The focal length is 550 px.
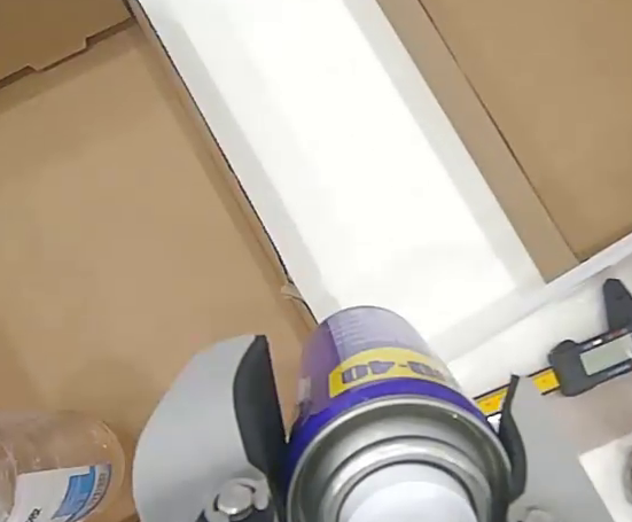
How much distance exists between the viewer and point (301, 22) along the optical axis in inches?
16.61

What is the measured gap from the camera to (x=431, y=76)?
1.264 ft

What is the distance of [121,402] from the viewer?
1.170 ft

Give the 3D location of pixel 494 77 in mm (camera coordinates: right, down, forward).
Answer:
(124, -126, 400)

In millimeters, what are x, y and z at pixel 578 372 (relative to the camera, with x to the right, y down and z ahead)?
(166, 67, 324)

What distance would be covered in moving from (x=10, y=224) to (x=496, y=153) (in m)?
0.308

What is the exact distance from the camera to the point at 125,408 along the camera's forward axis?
35.5 cm

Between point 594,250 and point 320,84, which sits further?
point 320,84

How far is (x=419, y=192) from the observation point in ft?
1.260

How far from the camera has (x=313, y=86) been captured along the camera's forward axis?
16.10 inches

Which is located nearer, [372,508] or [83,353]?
[372,508]

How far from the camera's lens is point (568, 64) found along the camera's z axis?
1.310ft

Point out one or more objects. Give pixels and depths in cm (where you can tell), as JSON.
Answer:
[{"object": "blue can", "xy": [359, 356]}, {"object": "caliper", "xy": [603, 351], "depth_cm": 32.6}, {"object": "table", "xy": [400, 125], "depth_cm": 39.7}]

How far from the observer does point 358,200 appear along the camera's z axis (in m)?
0.386

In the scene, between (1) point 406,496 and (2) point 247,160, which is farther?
(2) point 247,160

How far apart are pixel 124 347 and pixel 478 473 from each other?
0.310m

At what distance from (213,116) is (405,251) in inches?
6.11

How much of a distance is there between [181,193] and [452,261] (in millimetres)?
181
